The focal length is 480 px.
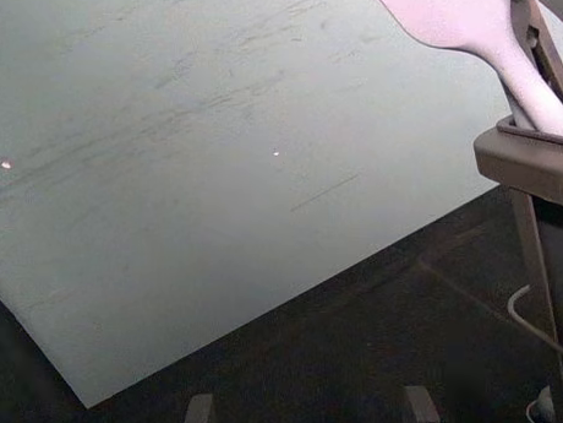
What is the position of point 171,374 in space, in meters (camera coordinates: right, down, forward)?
(-0.096, 0.143, 0.422)

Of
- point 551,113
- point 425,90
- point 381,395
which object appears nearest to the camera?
point 551,113

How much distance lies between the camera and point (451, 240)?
42.4 centimetres

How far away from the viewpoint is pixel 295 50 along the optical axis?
2.221 feet

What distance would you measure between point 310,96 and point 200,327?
1.291ft

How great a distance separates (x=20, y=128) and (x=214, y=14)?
0.284m

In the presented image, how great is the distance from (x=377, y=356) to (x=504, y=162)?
22.0 cm

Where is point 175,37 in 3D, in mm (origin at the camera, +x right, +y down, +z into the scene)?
(-136, -224, 625)

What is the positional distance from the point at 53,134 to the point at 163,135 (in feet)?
0.447

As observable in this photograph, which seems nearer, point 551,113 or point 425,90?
point 551,113

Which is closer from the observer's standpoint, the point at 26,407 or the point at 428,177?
the point at 26,407

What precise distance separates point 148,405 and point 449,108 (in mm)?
634

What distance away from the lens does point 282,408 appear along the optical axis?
1.127 feet

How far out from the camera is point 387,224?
81.0cm

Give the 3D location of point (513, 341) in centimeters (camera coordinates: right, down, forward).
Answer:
(15.7, 8.8, 32.0)

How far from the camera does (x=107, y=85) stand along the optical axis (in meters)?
0.617

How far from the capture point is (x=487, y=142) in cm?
18.3

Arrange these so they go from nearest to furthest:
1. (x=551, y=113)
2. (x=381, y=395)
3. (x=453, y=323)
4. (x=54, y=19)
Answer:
(x=551, y=113) < (x=381, y=395) < (x=453, y=323) < (x=54, y=19)

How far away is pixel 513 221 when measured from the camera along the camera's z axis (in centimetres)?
41.6

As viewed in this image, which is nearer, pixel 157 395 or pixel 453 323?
pixel 453 323

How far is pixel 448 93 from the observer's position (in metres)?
0.772

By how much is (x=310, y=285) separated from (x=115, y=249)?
0.311m

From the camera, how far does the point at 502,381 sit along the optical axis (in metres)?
0.300
